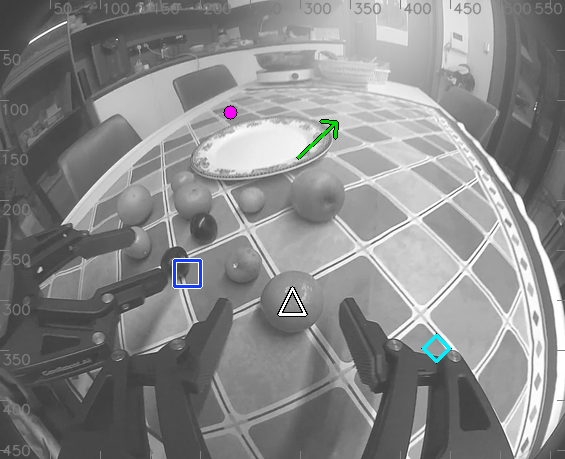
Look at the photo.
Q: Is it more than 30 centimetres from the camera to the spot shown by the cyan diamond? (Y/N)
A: N
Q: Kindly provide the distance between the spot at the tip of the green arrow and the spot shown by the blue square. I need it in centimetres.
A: Close to 37.7 centimetres.
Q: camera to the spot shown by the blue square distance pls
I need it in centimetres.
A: Depth: 17.9 centimetres.
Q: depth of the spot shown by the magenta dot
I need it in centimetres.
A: 48.0 centimetres.
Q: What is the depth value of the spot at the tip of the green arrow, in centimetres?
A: The depth is 37.0 centimetres.
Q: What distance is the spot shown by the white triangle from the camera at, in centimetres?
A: The spot shown by the white triangle sits about 12.2 centimetres away.
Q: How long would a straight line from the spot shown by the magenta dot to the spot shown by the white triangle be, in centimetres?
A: Close to 53.8 centimetres.
